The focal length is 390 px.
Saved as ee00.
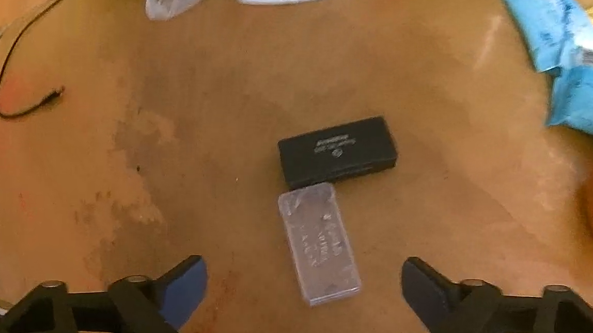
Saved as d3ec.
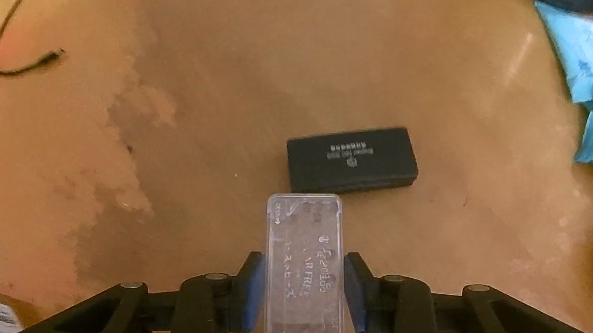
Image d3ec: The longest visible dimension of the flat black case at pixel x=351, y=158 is 69 millimetres.
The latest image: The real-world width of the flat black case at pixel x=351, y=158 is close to 34 millimetres.
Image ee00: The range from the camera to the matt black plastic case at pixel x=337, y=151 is 233 millimetres.
